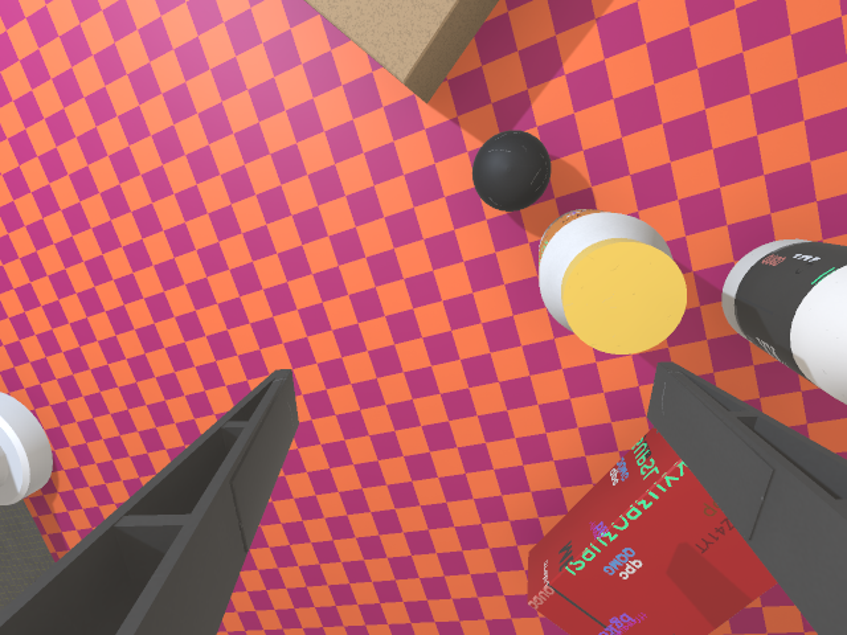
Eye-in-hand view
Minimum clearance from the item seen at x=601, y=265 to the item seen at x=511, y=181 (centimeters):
1.3
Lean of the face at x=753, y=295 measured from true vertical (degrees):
0
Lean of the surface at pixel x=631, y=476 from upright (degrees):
0
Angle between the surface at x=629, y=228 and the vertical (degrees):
20
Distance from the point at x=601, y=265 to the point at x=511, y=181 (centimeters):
8.9
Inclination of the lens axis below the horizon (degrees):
70
